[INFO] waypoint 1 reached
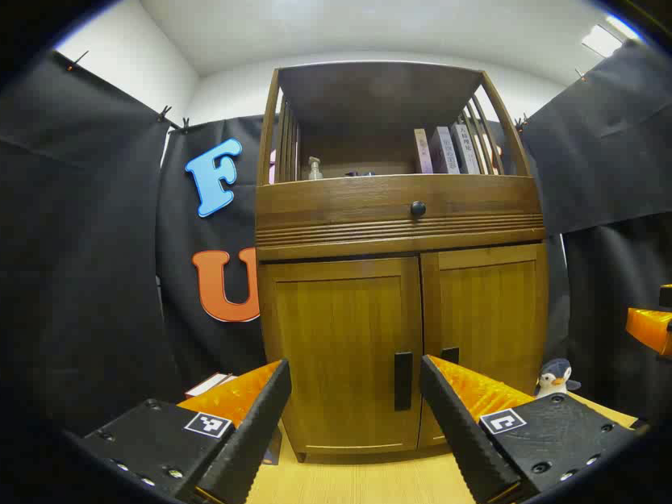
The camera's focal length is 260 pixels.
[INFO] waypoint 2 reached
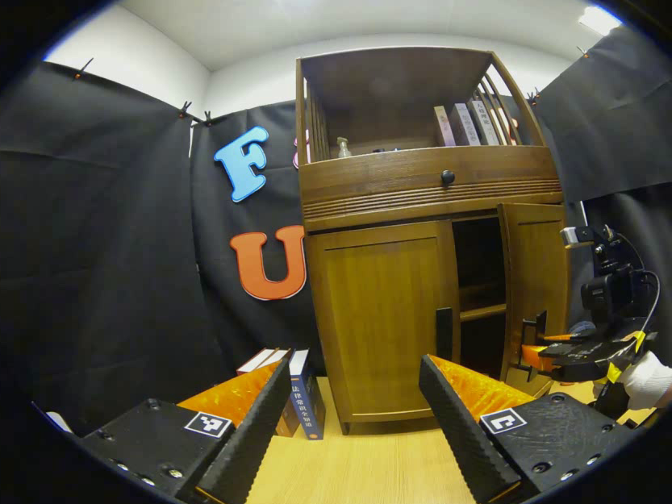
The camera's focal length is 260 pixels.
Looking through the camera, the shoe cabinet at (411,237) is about 17.2 inches away.
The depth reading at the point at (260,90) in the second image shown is 46.3 inches.
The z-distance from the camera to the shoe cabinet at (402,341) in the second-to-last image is 15.5 inches.
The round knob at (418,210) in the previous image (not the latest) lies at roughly 15.4 inches from the camera.
